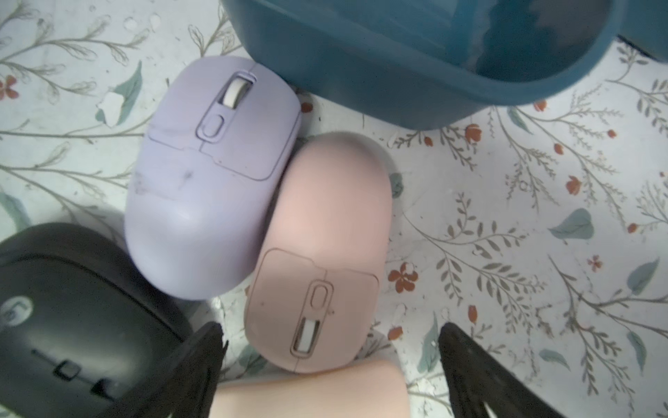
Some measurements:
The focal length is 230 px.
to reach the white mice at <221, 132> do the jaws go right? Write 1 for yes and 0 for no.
0

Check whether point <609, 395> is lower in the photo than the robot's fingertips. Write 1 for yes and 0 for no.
1

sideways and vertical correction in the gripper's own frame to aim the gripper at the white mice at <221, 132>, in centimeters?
4.6 centimeters to the left / 7.0 centimeters up

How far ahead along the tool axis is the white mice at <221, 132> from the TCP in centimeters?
3.6 centimeters

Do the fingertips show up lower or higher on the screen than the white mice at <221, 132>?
lower

